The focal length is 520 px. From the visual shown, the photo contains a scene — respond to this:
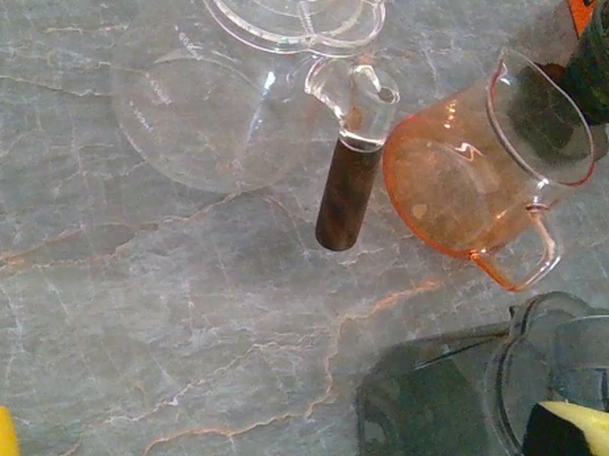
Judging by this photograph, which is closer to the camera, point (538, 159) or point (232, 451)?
point (232, 451)

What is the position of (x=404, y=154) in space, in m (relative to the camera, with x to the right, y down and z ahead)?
(0.061, -0.046, 0.328)

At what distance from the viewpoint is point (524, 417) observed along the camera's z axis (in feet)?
0.627

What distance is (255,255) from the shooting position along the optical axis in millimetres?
279

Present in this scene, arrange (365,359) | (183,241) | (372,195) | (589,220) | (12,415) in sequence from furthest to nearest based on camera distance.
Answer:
(589,220) > (372,195) > (365,359) > (183,241) > (12,415)

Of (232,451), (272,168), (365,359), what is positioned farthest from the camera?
(272,168)

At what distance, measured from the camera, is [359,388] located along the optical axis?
276mm

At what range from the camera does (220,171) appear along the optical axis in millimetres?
289

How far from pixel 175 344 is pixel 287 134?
0.147m

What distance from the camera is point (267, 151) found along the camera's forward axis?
30.9cm

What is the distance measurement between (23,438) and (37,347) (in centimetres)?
3.7

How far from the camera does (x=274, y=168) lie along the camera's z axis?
30.6 centimetres

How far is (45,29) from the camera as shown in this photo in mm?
275

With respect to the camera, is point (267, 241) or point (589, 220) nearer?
point (267, 241)

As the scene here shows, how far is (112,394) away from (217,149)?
14.4 centimetres

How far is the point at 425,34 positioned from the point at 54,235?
322 millimetres

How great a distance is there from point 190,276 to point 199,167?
6.3 centimetres

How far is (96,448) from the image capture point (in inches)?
8.28

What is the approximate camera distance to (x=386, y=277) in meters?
0.312

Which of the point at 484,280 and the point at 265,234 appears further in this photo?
the point at 484,280

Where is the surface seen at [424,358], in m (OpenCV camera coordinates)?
(0.057, 0.063, 0.252)

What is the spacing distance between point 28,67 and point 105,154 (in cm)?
6.3

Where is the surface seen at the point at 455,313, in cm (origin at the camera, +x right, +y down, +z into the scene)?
(9.2, 5.3, 32.5)
